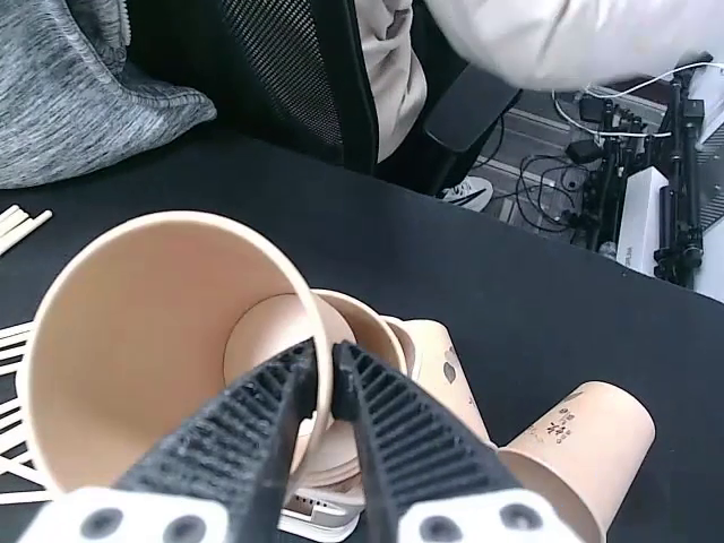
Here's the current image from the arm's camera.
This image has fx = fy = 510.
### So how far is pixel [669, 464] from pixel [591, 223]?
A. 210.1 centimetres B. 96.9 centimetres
B

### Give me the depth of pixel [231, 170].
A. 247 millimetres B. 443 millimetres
B

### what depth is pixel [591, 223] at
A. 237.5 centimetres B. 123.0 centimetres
B

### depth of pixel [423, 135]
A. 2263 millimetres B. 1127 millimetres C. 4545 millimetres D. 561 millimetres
D

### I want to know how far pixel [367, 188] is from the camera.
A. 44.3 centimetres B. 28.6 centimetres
A

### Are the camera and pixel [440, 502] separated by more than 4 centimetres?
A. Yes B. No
A

